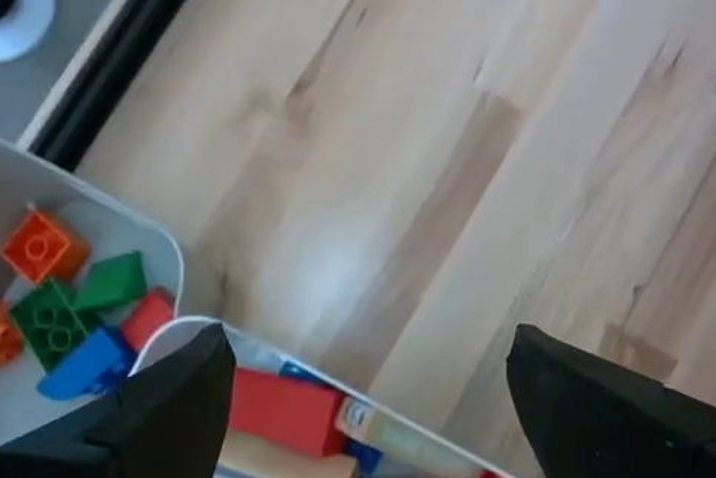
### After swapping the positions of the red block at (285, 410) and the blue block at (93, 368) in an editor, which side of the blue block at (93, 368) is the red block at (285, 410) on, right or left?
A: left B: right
A

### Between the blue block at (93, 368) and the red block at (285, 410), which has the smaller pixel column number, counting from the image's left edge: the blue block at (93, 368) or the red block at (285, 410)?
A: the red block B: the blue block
B

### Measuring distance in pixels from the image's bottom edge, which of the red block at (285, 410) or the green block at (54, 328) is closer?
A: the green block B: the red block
B

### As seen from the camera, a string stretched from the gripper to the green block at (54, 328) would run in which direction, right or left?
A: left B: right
A

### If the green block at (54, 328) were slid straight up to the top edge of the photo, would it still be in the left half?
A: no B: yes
B

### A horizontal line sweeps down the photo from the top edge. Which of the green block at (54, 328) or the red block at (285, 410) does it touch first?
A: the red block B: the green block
B

